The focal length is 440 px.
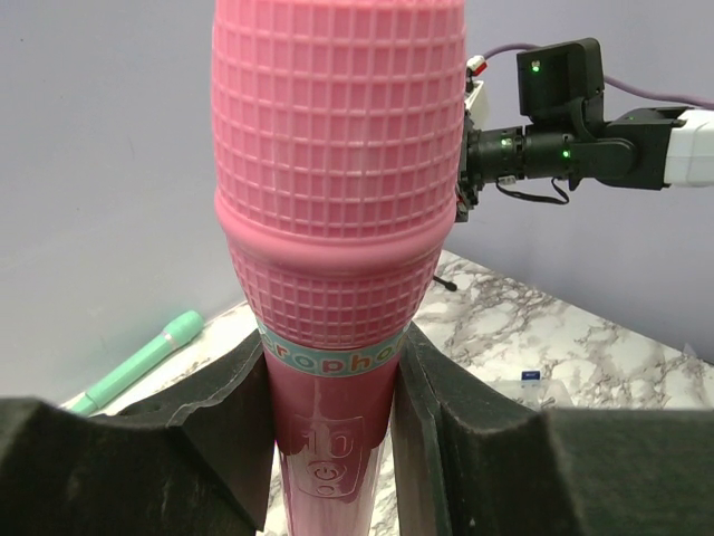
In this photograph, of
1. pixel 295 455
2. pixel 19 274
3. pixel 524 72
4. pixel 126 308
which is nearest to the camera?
pixel 295 455

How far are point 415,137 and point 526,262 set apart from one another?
2.876ft

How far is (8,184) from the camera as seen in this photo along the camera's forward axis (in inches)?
19.90

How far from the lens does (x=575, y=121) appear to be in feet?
1.28

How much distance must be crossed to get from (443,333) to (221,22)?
723 millimetres

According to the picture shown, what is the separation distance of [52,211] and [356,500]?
58.8 centimetres

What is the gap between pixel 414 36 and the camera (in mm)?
58

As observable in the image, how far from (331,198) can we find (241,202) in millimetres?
17

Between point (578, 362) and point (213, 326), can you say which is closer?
point (578, 362)

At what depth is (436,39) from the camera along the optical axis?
6.0 centimetres

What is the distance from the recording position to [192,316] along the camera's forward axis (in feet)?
2.44

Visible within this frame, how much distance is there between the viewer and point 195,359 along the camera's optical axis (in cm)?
71.8

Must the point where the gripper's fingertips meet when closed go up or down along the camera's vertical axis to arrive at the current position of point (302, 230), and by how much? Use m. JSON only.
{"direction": "up", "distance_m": 0.026}

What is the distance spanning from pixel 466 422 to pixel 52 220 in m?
0.65

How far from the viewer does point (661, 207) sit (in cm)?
67.3

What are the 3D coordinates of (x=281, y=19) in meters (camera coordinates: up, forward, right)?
(0.033, 0.057, -0.010)

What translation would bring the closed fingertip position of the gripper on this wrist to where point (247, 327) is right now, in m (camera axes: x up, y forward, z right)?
(-0.078, 0.630, -0.195)

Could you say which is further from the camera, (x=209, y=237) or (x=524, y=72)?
(x=209, y=237)

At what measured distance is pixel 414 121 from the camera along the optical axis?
0.06 m

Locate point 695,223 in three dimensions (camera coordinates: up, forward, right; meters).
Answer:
(0.074, 0.651, 0.506)

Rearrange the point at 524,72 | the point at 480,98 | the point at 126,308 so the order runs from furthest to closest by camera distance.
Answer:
the point at 126,308 → the point at 480,98 → the point at 524,72

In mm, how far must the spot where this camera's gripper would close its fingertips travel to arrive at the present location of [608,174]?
348

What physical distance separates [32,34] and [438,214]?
594 mm

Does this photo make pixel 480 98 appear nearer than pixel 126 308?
Yes

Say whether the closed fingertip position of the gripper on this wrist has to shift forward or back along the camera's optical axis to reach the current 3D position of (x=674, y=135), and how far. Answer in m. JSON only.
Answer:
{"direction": "forward", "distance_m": 0.203}

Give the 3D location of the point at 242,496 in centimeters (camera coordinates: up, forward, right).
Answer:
(-4.5, 8.8, -2.4)

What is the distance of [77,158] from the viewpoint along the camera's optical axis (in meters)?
0.55
